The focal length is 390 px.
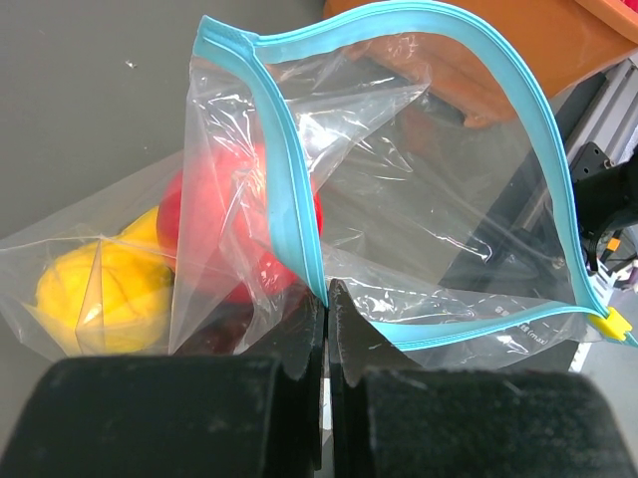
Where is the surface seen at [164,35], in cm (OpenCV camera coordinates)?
(-12.8, -16.4, 30.9)

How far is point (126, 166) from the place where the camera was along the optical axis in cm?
27.3

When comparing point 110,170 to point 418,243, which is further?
point 418,243

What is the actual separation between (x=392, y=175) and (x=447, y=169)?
66 millimetres

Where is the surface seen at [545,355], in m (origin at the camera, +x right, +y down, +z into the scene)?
(0.209, 0.109, 0.364)

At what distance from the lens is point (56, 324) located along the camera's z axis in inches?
8.44

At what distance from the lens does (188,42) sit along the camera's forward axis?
31.6 centimetres

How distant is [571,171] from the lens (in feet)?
1.458

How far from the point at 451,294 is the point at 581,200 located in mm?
193

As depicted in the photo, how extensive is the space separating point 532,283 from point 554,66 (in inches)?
7.61

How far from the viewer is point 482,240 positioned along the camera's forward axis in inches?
14.79

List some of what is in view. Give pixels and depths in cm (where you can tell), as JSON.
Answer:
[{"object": "zip-top bag", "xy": [439, 190], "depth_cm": 36.8}, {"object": "red apple", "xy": [234, 234]}, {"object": "yellow lemon", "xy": [95, 293], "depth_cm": 21.7}]

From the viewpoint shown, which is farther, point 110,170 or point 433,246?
point 433,246

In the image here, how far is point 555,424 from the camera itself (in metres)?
0.031

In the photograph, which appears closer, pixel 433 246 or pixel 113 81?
pixel 113 81

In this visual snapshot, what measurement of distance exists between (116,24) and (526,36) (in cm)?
31.1

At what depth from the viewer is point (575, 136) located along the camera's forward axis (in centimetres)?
47.9

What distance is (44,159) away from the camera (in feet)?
0.837
